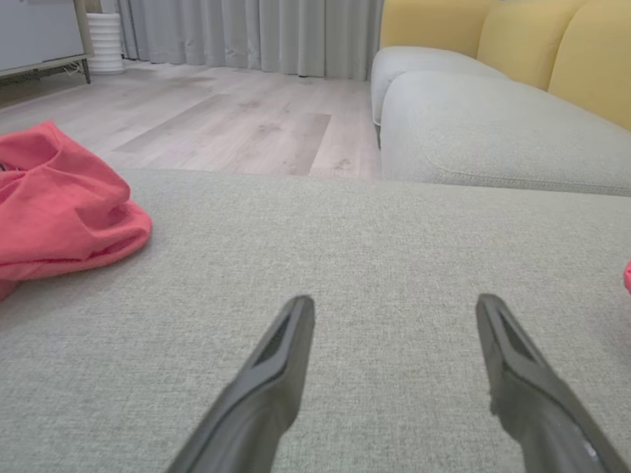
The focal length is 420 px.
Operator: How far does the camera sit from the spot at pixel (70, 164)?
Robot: About 28.9cm.
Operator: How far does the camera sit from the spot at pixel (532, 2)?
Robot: About 181.7cm.
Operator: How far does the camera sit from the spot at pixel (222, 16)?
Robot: About 359.5cm.
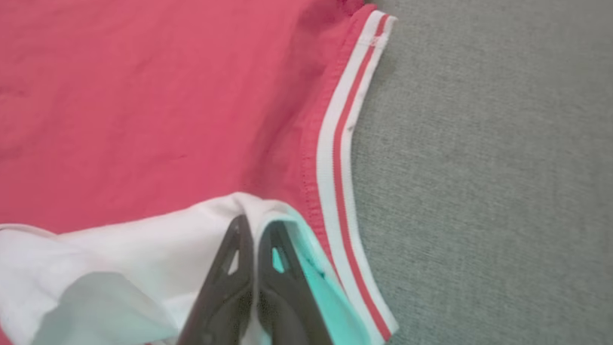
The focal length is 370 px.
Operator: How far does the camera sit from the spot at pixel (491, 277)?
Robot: About 17.3cm.
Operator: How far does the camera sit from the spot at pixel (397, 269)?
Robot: About 16.9cm.
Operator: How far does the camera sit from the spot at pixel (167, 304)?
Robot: About 10.5cm.
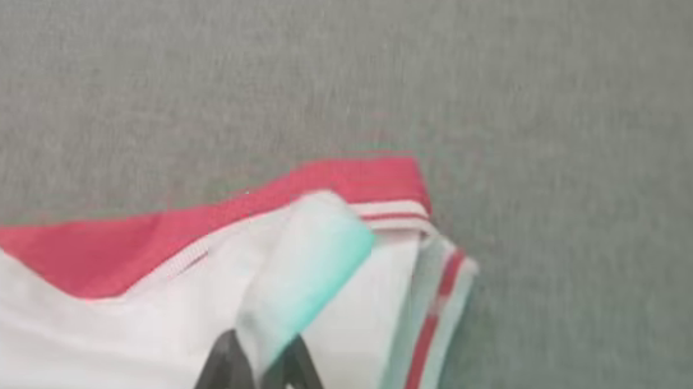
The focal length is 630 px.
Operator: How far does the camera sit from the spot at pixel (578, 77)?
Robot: About 22.0cm.
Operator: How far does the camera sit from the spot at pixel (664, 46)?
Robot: About 22.7cm.
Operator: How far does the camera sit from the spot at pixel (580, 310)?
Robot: About 17.6cm.
